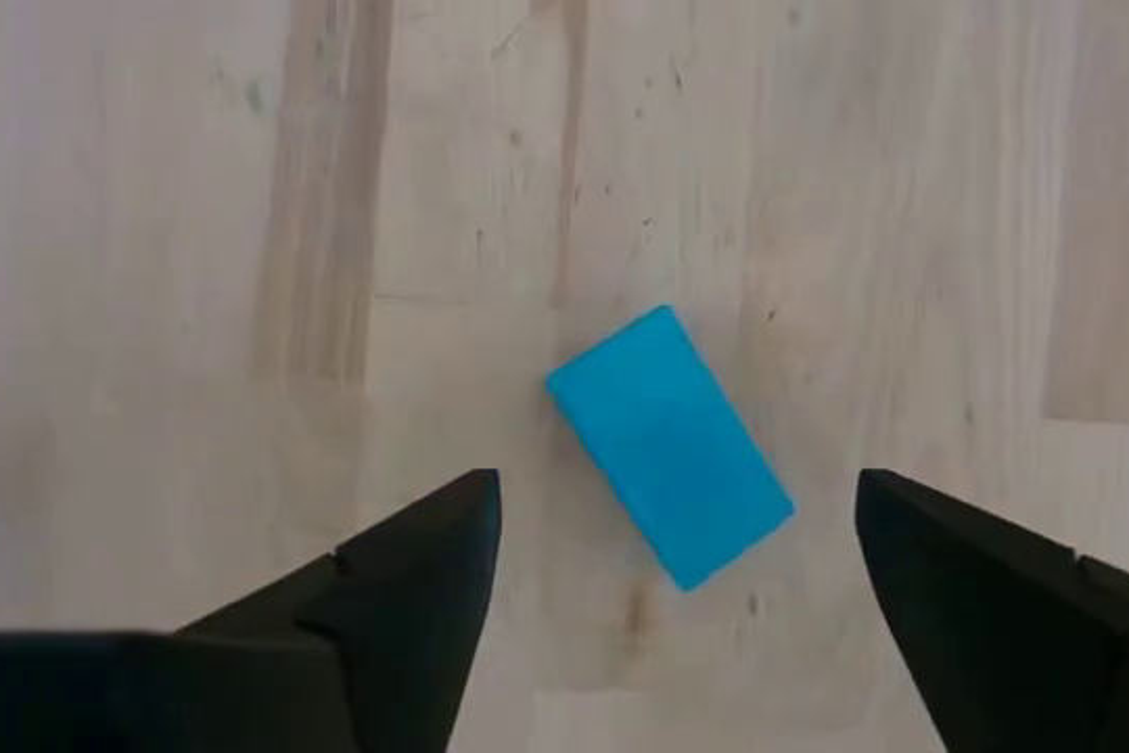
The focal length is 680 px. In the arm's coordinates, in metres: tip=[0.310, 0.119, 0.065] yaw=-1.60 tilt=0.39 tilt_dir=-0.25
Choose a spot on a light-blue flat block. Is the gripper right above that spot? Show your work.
Light-blue flat block: pixel (670, 444)
Going straight down, the gripper lands at: (640, 463)
Offset right in the picture ≈ 0.008 m
Offset up in the picture ≈ 0.004 m
Picture right, in the arm's axes = (cos(yaw), sin(yaw)) = (cos(-1.60), sin(-1.60)) = (-0.029, -1.000)
Picture up, in the arm's axes = (-sin(yaw), cos(yaw)) = (1.000, -0.029)
Move = offset right × picture right + offset up × picture up = 0.008 × (-0.029, -1.000) + 0.004 × (1.000, -0.029) = (0.004, -0.008) m
Goal = tip + move = (0.310, 0.119) + (0.004, -0.008) = (0.314, 0.111) m
Distance to move = √(0.004² + (-0.008)²) = 0.009 m
Lined up (within 0.02 m)? 0.009 < 0.02, so yes
